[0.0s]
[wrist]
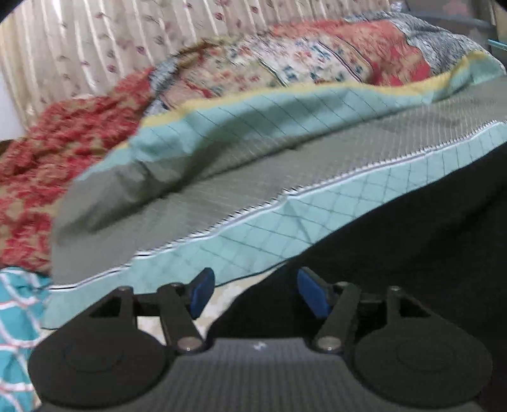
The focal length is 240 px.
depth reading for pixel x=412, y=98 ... 311 mm.
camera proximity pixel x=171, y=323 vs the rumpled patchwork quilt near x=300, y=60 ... Pixel x=171, y=323.
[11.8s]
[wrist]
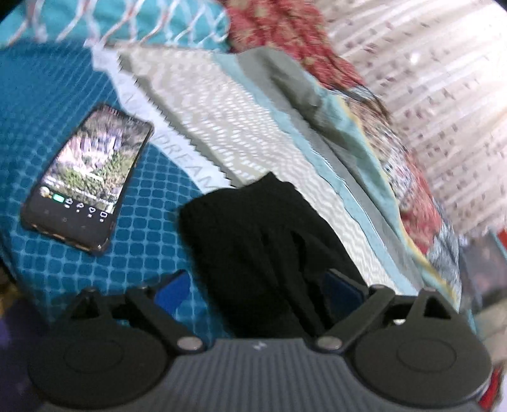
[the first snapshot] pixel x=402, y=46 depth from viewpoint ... 341 mm.
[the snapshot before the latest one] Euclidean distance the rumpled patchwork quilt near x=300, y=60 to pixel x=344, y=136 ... 162 mm.
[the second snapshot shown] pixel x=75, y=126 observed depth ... 155 mm.
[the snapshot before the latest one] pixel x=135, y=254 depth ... 299 mm.
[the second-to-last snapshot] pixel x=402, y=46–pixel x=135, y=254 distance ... 646 mm.
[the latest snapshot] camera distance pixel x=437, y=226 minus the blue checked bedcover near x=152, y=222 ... 561 mm.
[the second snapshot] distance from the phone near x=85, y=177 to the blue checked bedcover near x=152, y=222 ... 68 mm.
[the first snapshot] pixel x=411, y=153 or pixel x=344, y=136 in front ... Pixel x=411, y=153.
